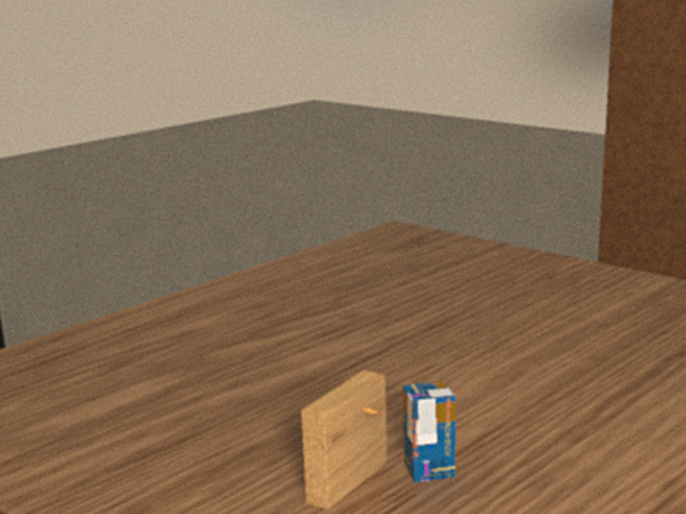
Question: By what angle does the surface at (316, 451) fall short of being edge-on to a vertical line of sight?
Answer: approx. 0°

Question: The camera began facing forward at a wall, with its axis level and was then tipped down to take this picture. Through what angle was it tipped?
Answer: approx. 17°

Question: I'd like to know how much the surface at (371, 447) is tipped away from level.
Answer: approx. 90°

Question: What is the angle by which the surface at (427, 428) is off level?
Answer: approx. 90°

